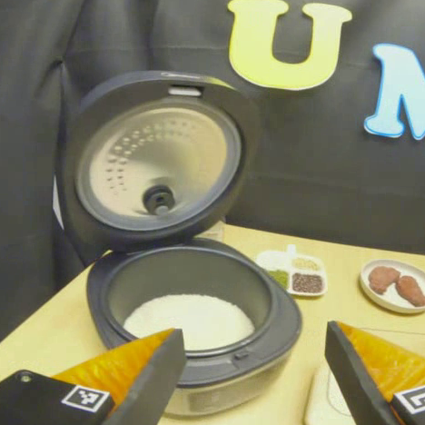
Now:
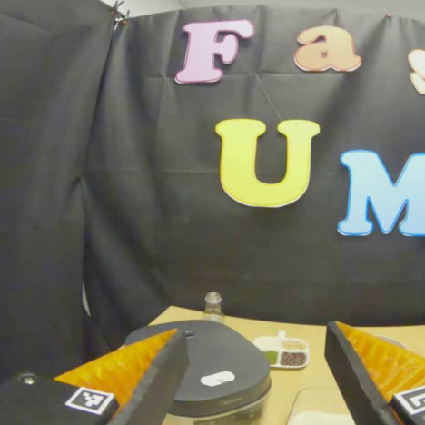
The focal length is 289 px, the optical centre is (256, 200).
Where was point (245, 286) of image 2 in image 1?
[251, 185]
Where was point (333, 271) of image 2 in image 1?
[354, 176]
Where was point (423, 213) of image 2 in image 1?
out of view
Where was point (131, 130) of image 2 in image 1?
[126, 9]
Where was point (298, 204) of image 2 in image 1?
[321, 91]
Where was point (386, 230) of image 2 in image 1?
[418, 135]
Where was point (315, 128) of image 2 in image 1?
[347, 15]
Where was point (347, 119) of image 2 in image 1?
[382, 15]
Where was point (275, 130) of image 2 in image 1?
[300, 11]
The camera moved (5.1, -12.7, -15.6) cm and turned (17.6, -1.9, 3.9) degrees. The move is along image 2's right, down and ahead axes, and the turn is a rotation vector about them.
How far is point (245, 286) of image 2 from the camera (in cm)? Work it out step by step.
Same point in image 1: (251, 185)
Lens distortion: too large to triangulate
Estimated depth ≈ 98.8 cm
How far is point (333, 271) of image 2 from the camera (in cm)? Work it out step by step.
Same point in image 1: (354, 176)
Lens distortion: too large to triangulate
Estimated depth ≈ 94.7 cm
